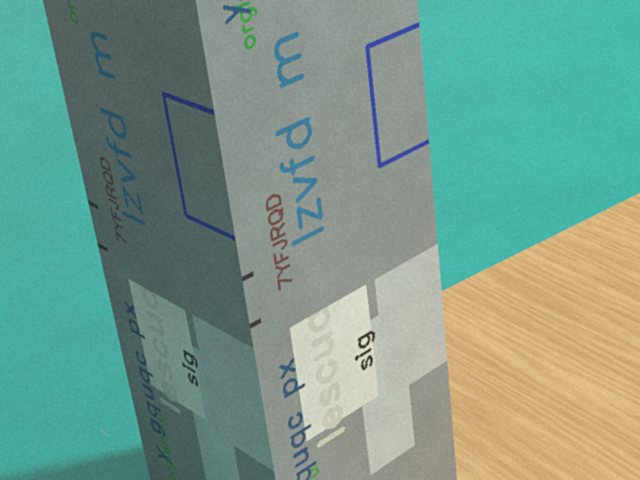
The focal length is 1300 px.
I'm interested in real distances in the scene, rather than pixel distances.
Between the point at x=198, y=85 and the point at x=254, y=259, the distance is 0.05m.
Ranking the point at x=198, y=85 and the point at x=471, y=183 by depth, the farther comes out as the point at x=471, y=183.
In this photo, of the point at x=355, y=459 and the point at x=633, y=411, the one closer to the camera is the point at x=355, y=459.
